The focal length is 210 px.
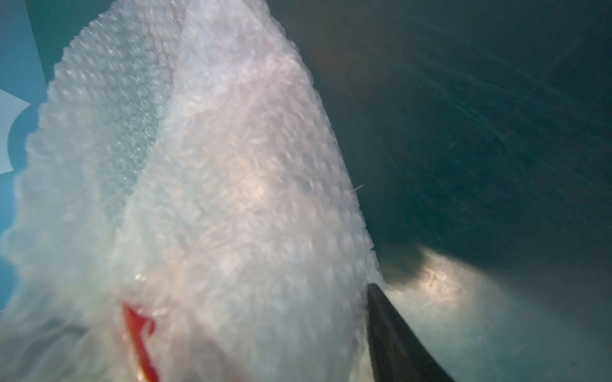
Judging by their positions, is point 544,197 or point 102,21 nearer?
point 544,197

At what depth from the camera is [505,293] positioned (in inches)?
3.49

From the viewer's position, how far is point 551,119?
0.228 ft

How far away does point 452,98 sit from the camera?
0.265 ft

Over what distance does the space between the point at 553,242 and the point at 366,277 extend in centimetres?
6.8

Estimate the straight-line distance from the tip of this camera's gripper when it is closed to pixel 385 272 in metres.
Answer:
0.047

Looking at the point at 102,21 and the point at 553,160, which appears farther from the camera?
the point at 102,21

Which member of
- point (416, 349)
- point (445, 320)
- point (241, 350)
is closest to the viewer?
point (416, 349)

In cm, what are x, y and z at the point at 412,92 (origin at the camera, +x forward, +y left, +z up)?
(8.7, -4.4, 3.5)

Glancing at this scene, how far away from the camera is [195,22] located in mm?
97

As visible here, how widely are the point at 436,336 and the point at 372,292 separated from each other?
0.175ft

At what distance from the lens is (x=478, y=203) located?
8.5 cm

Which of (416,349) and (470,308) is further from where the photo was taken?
(470,308)

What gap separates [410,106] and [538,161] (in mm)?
46

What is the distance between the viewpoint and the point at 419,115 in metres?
0.088

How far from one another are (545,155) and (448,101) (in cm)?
3.5

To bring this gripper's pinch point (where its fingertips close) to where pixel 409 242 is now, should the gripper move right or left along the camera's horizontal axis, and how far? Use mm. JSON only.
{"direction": "right", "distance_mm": 50}

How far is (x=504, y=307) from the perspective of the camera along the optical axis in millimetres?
90

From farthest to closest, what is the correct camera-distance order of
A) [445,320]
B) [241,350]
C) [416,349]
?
[445,320]
[241,350]
[416,349]

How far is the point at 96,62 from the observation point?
0.120 metres

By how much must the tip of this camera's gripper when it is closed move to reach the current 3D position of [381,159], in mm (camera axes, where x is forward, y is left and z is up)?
(5, -35, 63)

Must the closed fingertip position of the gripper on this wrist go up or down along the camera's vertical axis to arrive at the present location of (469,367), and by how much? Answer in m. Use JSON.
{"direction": "down", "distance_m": 0.031}

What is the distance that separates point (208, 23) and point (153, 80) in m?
0.045

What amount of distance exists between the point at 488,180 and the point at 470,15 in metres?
0.055

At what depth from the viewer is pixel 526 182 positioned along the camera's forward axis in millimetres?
77

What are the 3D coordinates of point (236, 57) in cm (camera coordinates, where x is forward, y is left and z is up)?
(9.3, 2.9, 5.2)

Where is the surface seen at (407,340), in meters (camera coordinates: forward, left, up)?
(0.065, -0.032, -0.044)
